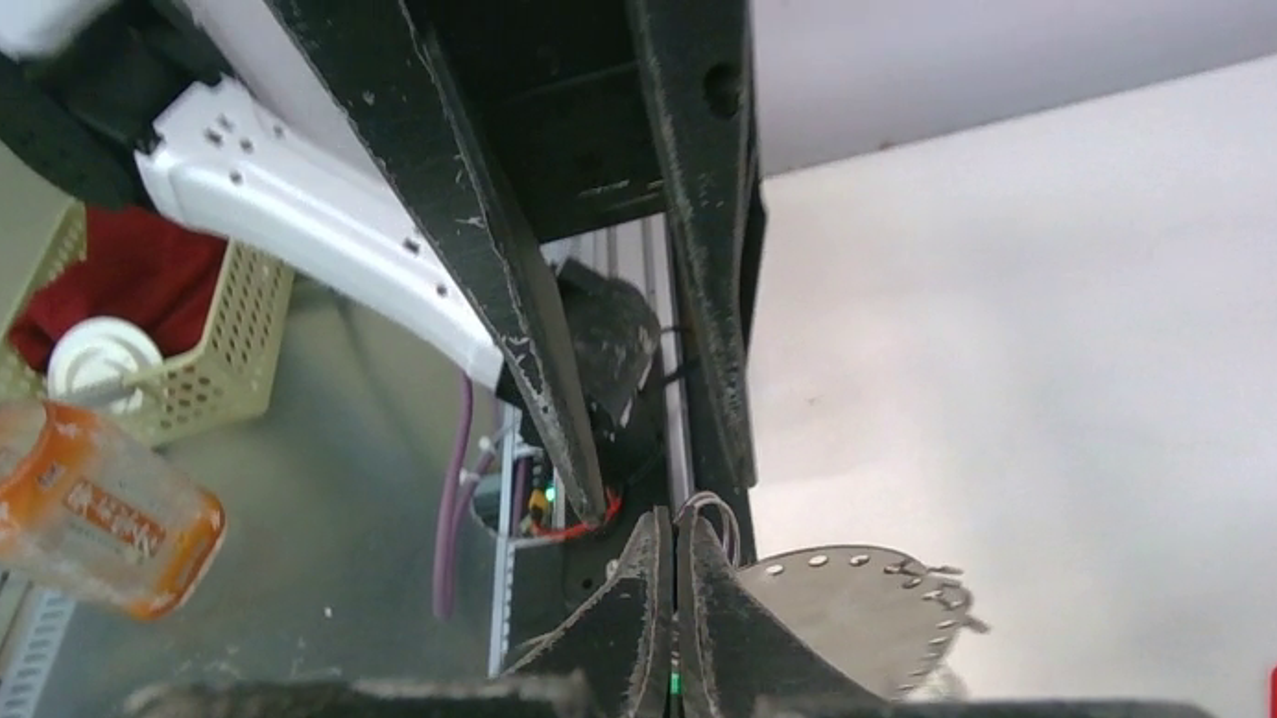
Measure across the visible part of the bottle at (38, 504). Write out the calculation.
True size: about 9.9 cm
Opposite edges: (10, 567), (81, 409)
Apparent size = sqrt((81 - 10)^2 + (567 - 409)^2) = 173 px
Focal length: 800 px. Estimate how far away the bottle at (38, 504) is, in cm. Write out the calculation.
Depth = focal length * true size / apparent size = 800 * 9.9 / 173 = 45.8 cm
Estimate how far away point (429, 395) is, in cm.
60.4
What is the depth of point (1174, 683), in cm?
38.2
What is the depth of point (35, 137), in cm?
35.2
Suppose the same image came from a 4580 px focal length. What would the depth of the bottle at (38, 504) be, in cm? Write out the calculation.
Depth = focal length * true size / apparent size = 4580 * 9.9 / 173 = 262.1 cm
